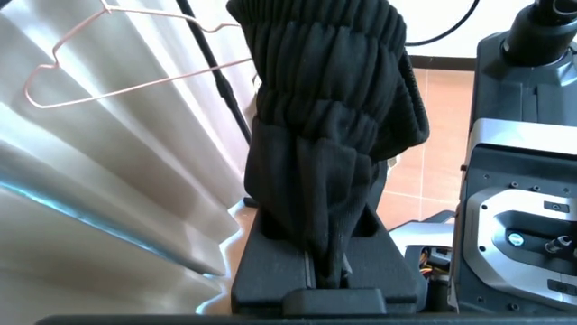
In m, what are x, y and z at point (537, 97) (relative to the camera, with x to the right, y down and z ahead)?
(0.406, -0.105, 0.467)

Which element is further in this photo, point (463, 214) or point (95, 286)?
point (95, 286)

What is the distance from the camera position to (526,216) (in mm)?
400

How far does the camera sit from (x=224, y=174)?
45.30 inches

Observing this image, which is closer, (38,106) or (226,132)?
(38,106)

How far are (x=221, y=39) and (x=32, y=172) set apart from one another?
638mm

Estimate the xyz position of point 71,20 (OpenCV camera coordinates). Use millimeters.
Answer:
(-379, -253, 514)

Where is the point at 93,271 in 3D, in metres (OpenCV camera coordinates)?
(-0.441, 0.248, 0.665)

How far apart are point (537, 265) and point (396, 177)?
41.43 inches

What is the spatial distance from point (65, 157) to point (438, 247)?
1.05 metres

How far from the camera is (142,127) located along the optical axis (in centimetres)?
72.7

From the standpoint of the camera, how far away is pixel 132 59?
65.2cm

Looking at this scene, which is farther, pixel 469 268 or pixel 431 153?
pixel 431 153

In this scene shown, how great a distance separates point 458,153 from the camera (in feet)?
4.59

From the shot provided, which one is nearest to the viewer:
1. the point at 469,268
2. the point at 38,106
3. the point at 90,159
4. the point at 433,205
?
the point at 469,268

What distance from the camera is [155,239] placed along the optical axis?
82.0cm

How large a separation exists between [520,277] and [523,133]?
21.7 cm

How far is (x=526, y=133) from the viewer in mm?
443

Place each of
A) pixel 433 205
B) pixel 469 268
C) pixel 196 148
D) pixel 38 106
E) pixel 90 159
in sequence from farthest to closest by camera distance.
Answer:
pixel 433 205 > pixel 196 148 > pixel 90 159 > pixel 38 106 > pixel 469 268

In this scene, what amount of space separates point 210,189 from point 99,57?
607mm

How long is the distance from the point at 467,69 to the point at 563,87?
52.19 inches

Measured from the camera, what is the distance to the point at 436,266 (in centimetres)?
96.8

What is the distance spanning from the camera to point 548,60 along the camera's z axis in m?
0.47
